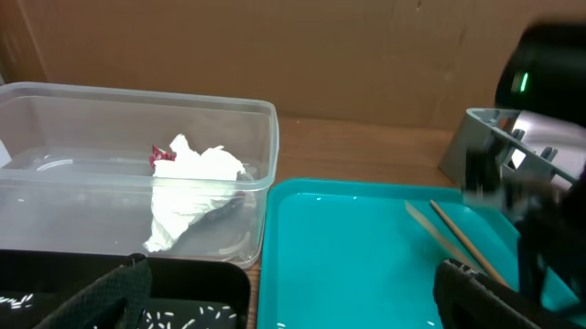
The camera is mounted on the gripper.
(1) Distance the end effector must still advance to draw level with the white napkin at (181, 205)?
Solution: 17.4 cm from the fingertips.
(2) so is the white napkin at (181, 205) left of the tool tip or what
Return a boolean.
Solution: true
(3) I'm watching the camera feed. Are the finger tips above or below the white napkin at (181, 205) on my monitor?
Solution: In the image, the finger tips are below the white napkin at (181, 205).
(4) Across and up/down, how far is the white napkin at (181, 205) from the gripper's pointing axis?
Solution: It's 11.0 cm left and 9.2 cm down.
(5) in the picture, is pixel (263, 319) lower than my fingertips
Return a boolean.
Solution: True.
